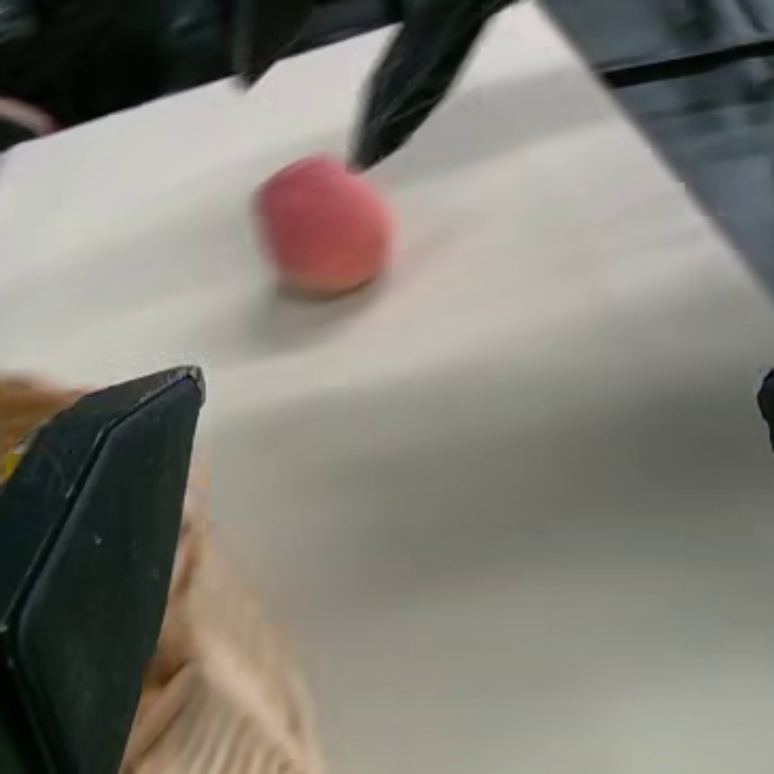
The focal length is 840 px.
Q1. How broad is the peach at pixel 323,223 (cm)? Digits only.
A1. 5.8

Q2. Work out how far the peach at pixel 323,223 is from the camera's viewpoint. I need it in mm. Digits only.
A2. 368

